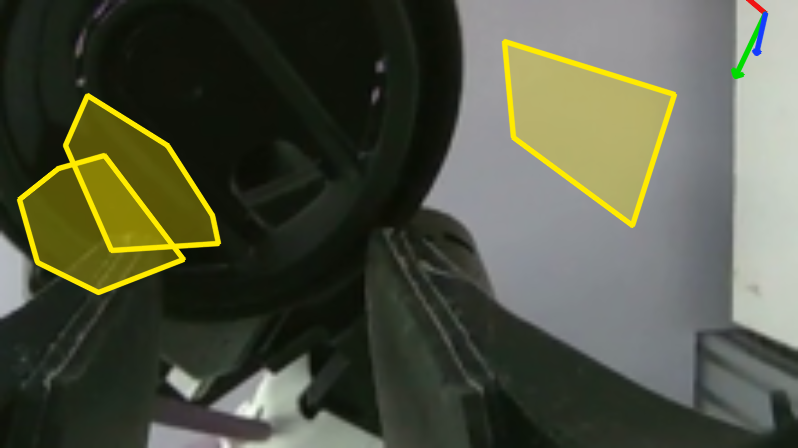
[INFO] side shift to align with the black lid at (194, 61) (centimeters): left 0.9
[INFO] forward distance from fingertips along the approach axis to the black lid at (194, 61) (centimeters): 1.8
